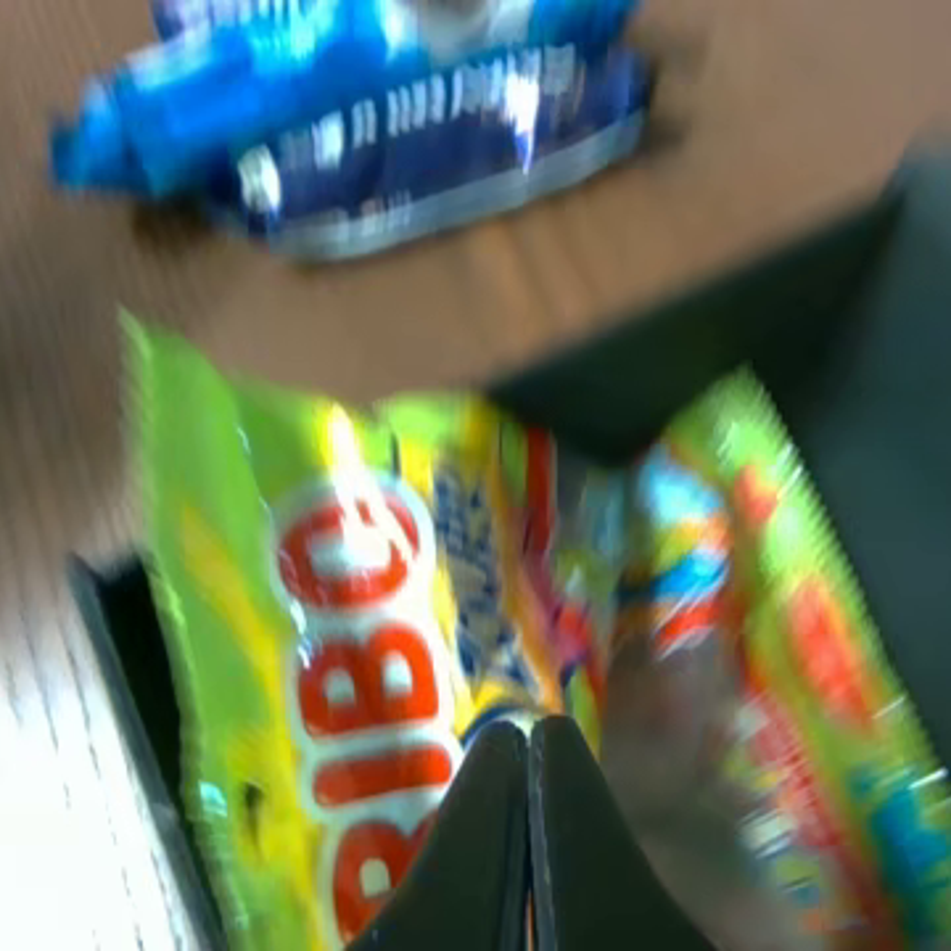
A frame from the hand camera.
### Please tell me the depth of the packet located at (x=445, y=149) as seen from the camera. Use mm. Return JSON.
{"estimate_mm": 256}

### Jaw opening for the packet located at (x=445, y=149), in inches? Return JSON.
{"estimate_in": 1.7}

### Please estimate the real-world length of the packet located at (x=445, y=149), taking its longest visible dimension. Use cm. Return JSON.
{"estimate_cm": 13.4}

